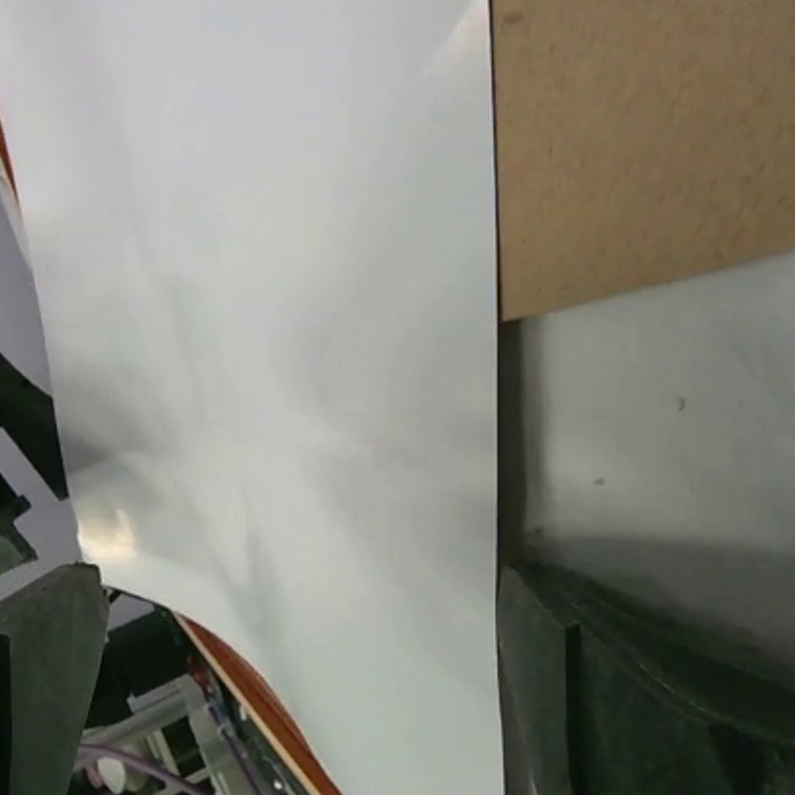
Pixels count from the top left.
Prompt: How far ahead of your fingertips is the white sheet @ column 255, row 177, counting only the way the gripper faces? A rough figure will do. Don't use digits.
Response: Four inches.

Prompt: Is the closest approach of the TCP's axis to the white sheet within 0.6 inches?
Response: No.

